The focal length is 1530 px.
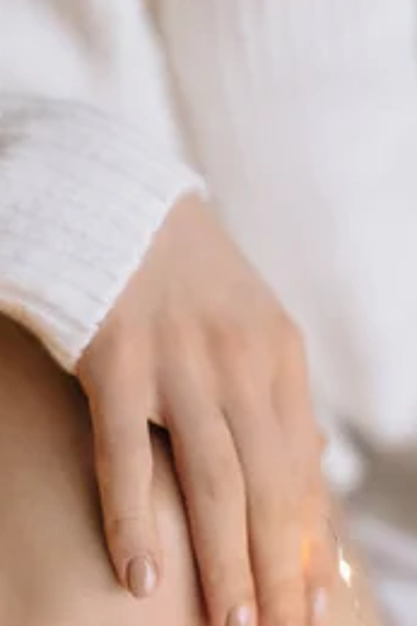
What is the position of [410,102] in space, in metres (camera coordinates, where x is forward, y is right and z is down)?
(0.96, 0.12, -0.13)

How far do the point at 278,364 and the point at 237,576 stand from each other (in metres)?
0.11

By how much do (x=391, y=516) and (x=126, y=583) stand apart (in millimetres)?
370

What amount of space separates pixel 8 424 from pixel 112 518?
0.24ft

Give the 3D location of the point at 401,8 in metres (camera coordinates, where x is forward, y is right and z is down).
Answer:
(0.94, 0.11, -0.18)

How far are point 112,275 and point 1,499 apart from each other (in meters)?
0.11

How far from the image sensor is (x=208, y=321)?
70 cm

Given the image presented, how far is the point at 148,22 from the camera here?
0.93 metres

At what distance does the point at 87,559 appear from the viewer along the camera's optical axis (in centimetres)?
64

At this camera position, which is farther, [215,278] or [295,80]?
[295,80]

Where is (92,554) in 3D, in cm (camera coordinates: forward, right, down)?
(64, -5, 10)

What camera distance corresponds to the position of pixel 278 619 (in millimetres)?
655

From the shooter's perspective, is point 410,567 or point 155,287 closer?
point 155,287

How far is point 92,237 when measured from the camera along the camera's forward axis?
67 cm

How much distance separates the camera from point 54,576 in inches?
25.0

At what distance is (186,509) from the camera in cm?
66

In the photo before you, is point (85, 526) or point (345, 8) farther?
point (345, 8)

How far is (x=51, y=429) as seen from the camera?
2.19ft

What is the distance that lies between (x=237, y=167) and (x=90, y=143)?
0.25 m

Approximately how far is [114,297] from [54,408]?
0.20 feet

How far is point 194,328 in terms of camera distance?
69cm
